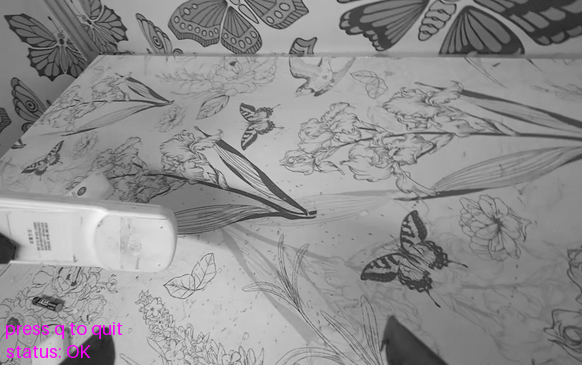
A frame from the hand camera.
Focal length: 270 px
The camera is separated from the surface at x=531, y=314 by 256 mm.
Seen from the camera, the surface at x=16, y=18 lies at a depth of 522 mm.
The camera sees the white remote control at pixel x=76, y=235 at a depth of 188 mm.
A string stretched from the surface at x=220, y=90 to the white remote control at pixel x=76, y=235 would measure 352 mm.
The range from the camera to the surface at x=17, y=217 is 171 mm.
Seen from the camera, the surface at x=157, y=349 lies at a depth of 265 mm.
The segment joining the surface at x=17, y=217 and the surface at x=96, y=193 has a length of 222 mm.
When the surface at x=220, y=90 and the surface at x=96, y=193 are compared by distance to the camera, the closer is the surface at x=96, y=193.
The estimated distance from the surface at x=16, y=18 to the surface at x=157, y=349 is 733 mm.
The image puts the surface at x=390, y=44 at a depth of 482 mm.
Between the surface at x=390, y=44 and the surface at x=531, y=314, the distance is 385 mm.
